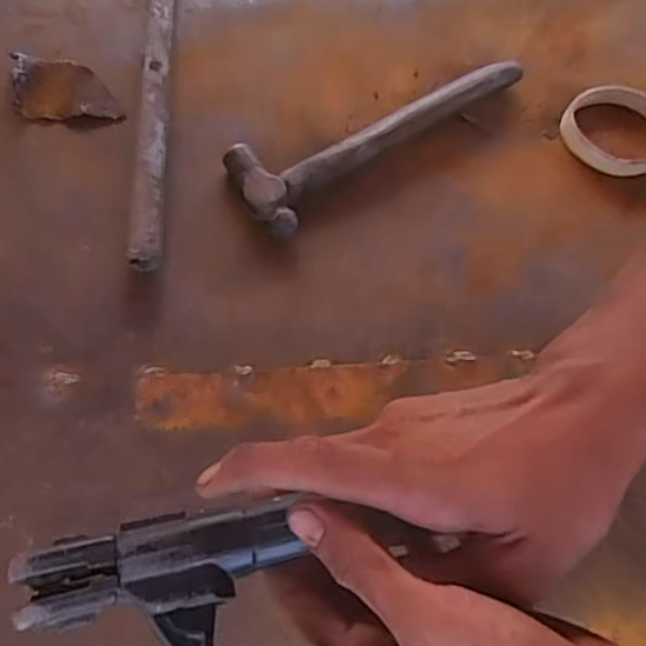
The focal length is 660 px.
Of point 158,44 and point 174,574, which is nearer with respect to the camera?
point 174,574

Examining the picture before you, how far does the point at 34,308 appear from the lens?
1.507ft

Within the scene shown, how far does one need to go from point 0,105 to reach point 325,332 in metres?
0.344

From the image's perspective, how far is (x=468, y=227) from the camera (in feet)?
1.803

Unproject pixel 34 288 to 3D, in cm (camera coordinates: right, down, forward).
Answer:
(-21.4, -2.5, 46.4)

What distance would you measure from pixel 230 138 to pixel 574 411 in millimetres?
373

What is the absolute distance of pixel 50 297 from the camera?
46.4 cm

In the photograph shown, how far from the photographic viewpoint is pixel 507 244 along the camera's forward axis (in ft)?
1.800

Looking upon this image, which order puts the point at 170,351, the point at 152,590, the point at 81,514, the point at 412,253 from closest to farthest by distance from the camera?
the point at 152,590
the point at 81,514
the point at 170,351
the point at 412,253

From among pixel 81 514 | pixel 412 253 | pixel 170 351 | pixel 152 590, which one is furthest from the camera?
pixel 412 253

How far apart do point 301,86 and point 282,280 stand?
0.669 ft

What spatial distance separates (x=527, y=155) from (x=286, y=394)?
308 millimetres

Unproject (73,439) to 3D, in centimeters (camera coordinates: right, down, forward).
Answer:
(-16.5, 7.5, 43.1)

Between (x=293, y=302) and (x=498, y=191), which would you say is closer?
(x=293, y=302)

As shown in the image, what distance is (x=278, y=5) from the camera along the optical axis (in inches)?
24.36

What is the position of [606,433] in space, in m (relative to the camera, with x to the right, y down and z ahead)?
(0.109, 0.040, 0.293)

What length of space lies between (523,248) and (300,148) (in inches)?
7.78

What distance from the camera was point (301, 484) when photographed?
0.870ft

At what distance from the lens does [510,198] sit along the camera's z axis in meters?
0.574

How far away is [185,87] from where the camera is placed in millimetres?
561

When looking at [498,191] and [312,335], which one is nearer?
[312,335]

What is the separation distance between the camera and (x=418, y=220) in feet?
1.777

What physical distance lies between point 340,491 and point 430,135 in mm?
381
